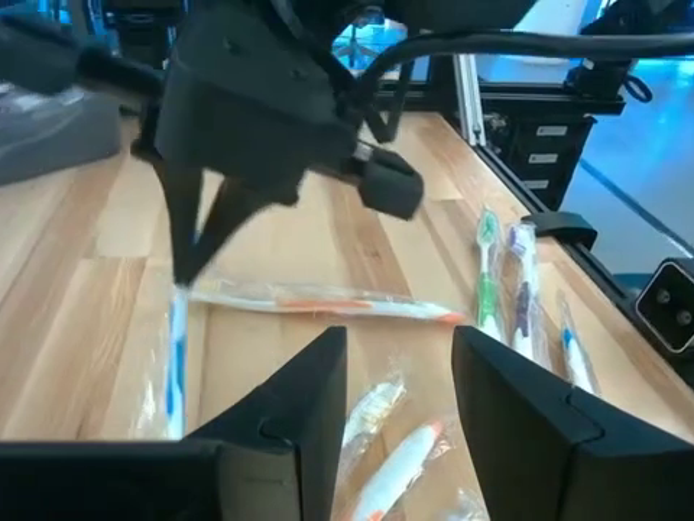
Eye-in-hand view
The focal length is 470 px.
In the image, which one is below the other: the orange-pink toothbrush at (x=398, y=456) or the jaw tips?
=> In the image, the orange-pink toothbrush at (x=398, y=456) is below the jaw tips.
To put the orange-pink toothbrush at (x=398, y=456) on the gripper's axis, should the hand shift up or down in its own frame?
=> Go down.
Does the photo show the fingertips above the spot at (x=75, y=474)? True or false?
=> True.
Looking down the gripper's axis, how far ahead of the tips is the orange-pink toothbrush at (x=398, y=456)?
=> Something like 7.6cm.
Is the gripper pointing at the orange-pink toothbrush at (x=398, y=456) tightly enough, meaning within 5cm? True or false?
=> False
